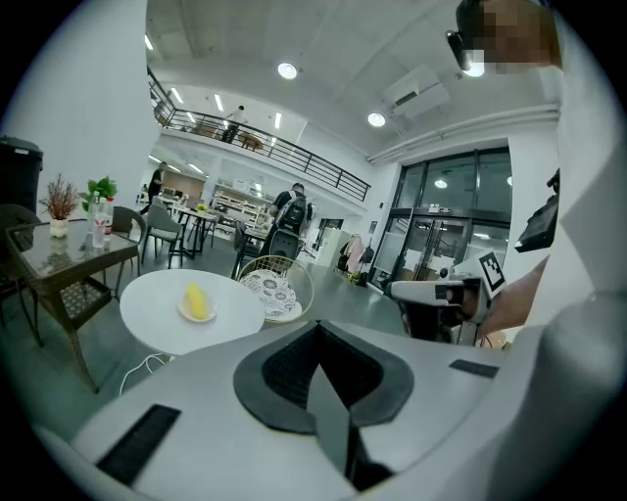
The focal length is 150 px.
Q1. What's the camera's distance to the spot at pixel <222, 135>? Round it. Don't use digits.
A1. Three hundred fifty-seven centimetres.

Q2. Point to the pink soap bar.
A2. No pink soap bar visible.

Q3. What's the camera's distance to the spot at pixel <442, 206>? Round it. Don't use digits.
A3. Three hundred twenty-six centimetres.

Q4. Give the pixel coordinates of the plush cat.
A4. Can't see any plush cat.

